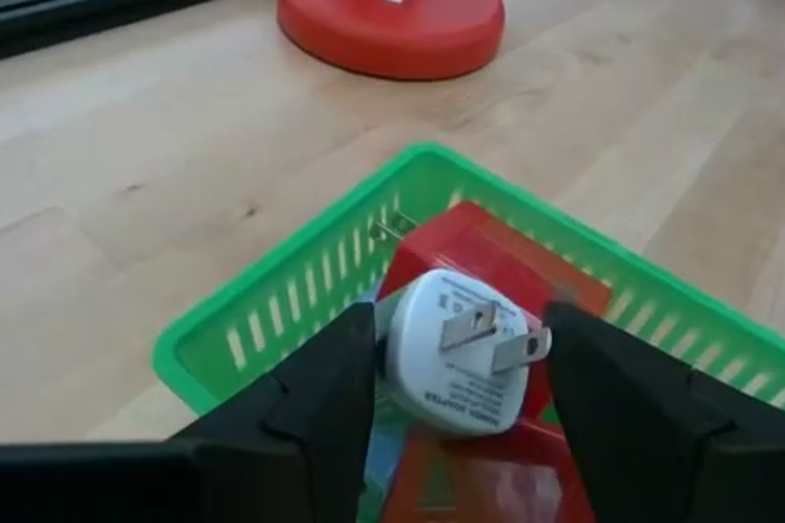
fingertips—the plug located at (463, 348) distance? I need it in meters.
That's about 0.011 m.
